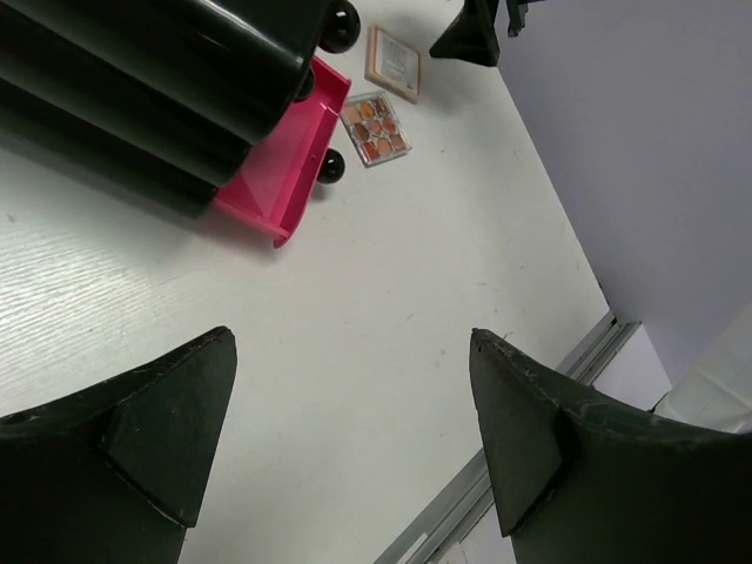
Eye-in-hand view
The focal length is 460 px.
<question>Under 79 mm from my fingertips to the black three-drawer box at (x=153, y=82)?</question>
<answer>No.</answer>
